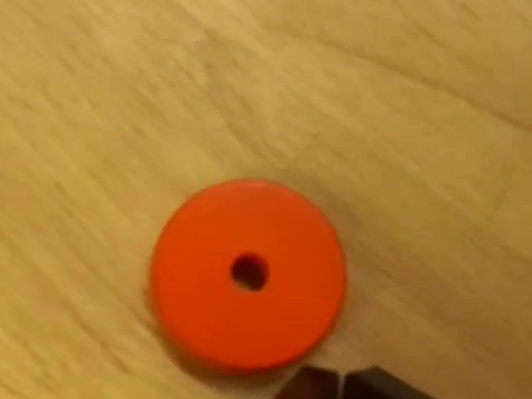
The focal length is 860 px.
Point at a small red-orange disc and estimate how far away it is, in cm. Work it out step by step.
Location: (250, 261)
Opposite edges: (151, 275), (345, 275)
Span in pixels = 345 - 151 = 194 px
True span: about 3.6 cm
Depth = focal length * true span / span in pixels = 860 * 3.6 / 194 = 16.0 cm
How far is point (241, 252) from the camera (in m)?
0.159
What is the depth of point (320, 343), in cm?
16.7
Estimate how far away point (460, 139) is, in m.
0.173
